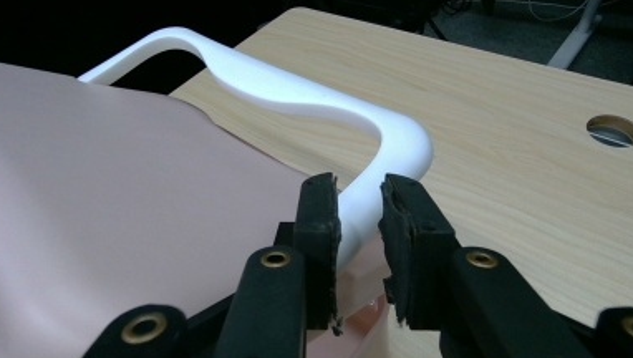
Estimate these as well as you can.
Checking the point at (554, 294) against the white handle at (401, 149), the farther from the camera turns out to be the point at (554, 294).
